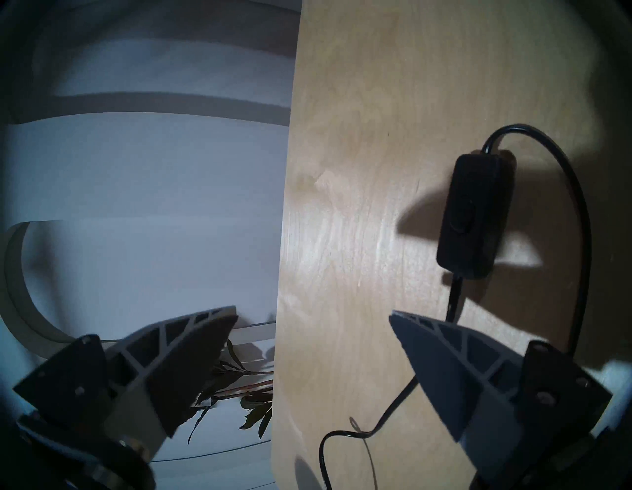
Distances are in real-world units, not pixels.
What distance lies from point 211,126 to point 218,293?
3.216 feet

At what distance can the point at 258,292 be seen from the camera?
1.60 metres

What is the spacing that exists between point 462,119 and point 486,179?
46mm

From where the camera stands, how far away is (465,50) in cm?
10.9

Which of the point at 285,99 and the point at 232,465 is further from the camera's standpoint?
the point at 232,465

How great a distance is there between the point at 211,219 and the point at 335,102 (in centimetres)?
130.0

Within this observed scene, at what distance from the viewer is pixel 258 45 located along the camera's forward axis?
127.5 cm

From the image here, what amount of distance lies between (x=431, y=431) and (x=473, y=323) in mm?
87

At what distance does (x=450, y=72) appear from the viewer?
0.12 metres

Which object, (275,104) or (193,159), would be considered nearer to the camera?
(193,159)

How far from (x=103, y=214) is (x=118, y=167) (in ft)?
0.79

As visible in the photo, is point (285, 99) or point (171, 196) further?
point (285, 99)

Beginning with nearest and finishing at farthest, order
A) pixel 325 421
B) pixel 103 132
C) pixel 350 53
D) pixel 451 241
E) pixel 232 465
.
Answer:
pixel 451 241, pixel 350 53, pixel 325 421, pixel 103 132, pixel 232 465

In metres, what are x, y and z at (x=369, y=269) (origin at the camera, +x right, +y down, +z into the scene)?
(0.048, 0.022, 0.201)

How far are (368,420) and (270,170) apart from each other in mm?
1269

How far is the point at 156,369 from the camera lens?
0.06 m

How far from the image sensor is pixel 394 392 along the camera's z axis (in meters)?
0.18

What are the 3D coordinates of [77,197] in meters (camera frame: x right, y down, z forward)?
(-1.123, -0.219, 0.955)

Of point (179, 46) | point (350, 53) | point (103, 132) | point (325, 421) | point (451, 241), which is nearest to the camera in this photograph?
point (451, 241)

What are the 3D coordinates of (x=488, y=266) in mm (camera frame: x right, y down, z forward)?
(85, 11, 107)

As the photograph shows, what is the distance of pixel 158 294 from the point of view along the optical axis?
1360 millimetres

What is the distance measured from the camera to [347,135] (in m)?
0.22

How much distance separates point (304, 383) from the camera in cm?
34.6
